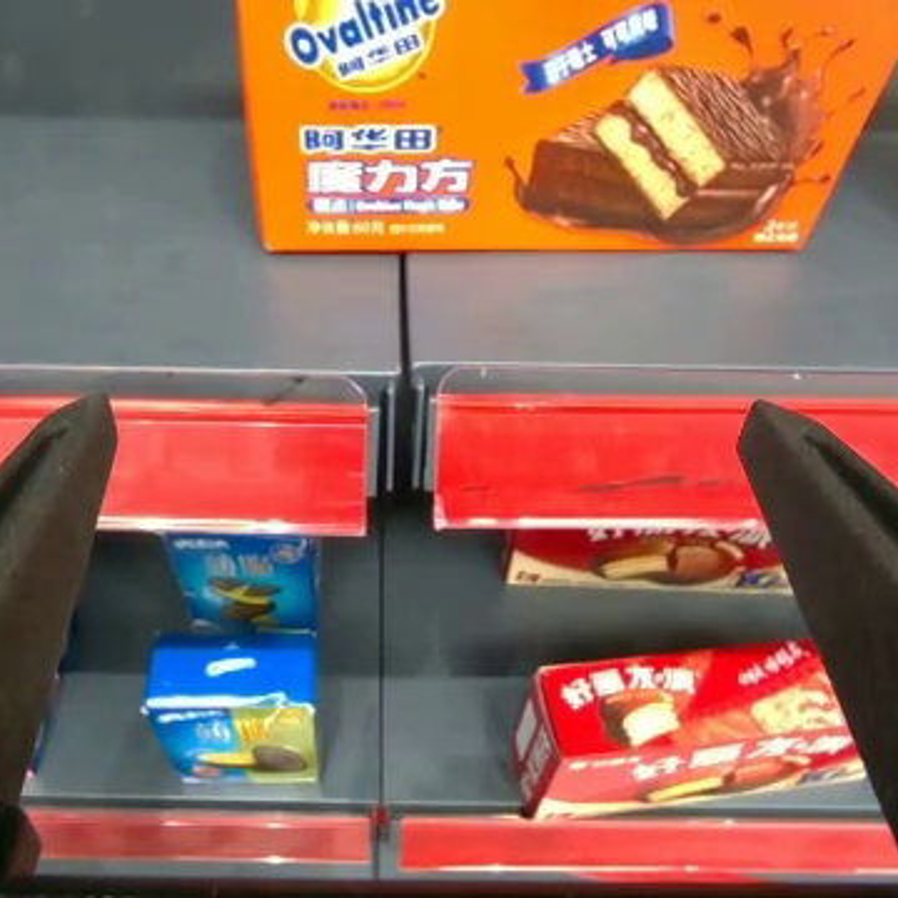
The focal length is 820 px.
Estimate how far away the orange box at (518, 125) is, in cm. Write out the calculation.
Real size ≈ 17.9 cm
Opposite edges: (250, 125), (861, 125)
Size in pixels = 861 − 250 = 611 px
Depth = focal length × real size ÷ size in pixels = 820 × 17.9 ÷ 611 = 24.0 cm
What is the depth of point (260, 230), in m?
0.28
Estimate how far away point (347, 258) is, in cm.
27.0
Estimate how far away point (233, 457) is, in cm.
24.3
